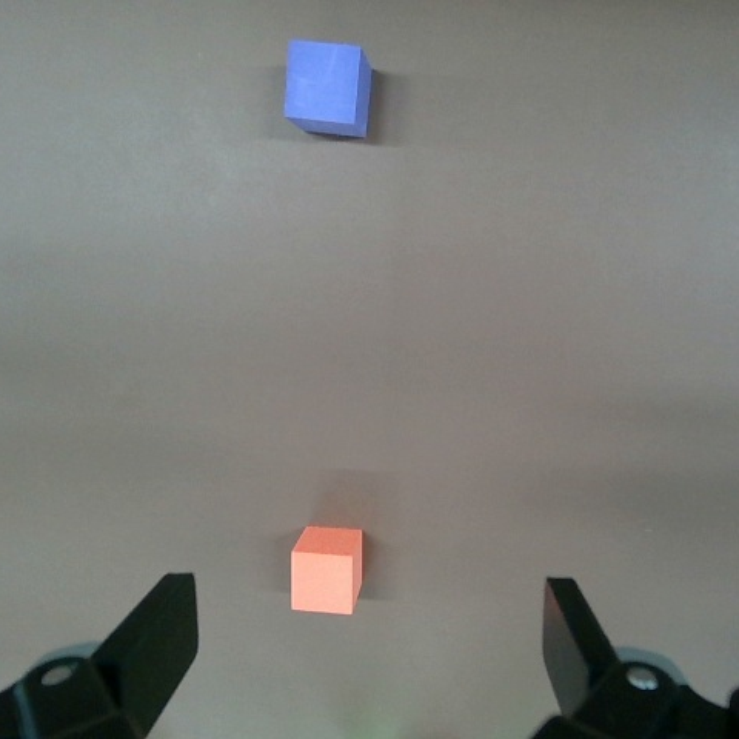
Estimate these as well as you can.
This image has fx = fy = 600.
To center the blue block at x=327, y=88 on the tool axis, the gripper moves 0.058 m to the left and 0.252 m up.
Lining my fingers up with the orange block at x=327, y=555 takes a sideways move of 0.071 m to the left.
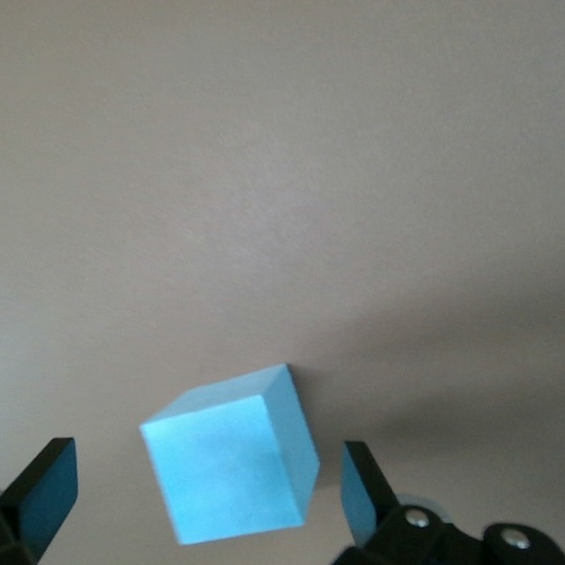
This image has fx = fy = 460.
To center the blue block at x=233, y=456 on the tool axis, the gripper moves 0.007 m to the right and 0.017 m down.
